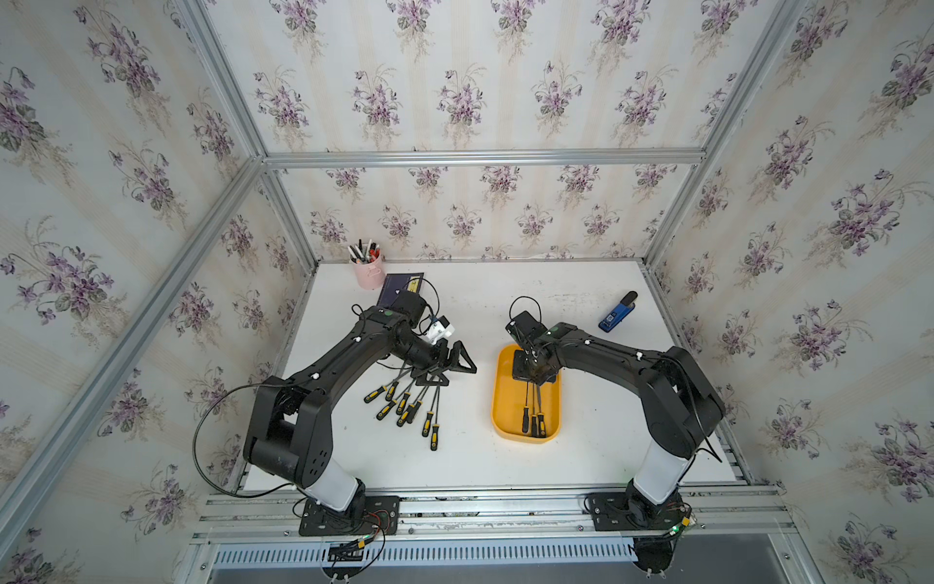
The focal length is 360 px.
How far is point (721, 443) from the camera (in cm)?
86.1
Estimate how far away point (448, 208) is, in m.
1.127
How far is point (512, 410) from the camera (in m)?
0.879
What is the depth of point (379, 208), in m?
1.110
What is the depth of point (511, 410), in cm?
89.1
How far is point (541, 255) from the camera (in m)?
1.270
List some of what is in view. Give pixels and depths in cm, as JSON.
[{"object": "aluminium front rail frame", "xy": [740, 512], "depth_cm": 76.6}, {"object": "blue black stapler", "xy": [626, 304], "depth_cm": 105.0}, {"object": "pink pen cup", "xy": [368, 261], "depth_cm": 105.5}]
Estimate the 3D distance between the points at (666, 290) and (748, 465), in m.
0.548
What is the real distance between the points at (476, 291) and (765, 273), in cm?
73.8
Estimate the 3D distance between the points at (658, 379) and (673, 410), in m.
0.042
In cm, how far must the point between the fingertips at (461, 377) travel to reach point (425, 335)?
12.5
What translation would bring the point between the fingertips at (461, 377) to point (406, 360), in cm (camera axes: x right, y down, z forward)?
-11.1, -5.0, -7.2
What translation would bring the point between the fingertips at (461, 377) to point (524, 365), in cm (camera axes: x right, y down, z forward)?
14.3, -2.3, 2.3
